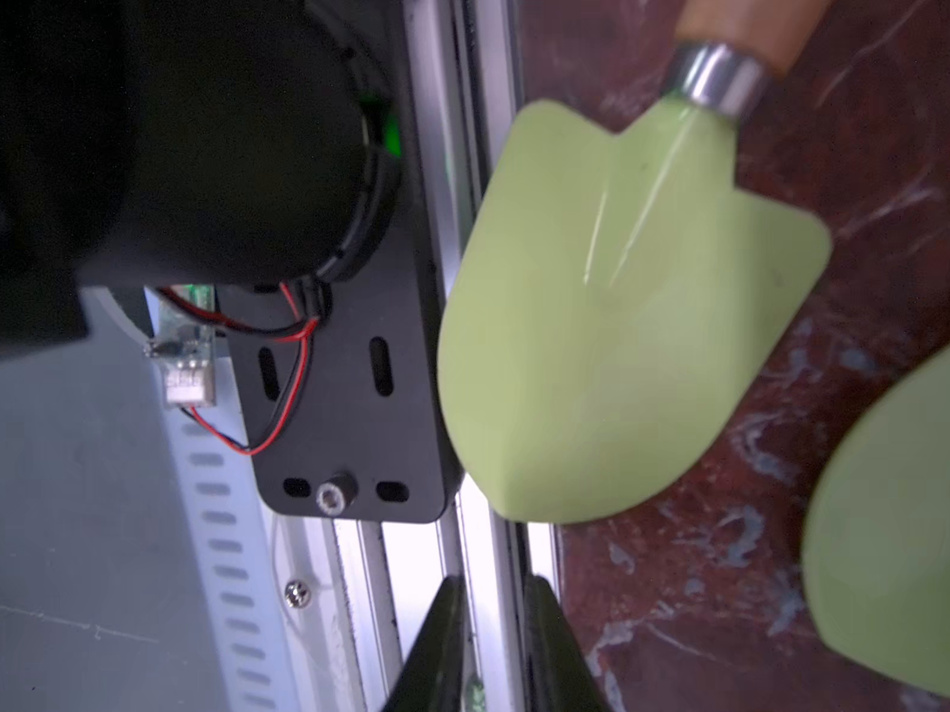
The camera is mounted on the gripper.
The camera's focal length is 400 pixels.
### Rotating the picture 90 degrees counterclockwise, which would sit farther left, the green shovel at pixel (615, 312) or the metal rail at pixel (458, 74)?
the metal rail

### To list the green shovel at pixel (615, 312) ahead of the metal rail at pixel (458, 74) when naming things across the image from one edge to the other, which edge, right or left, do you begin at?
right

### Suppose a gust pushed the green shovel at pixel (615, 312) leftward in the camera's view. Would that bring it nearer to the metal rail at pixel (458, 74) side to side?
yes

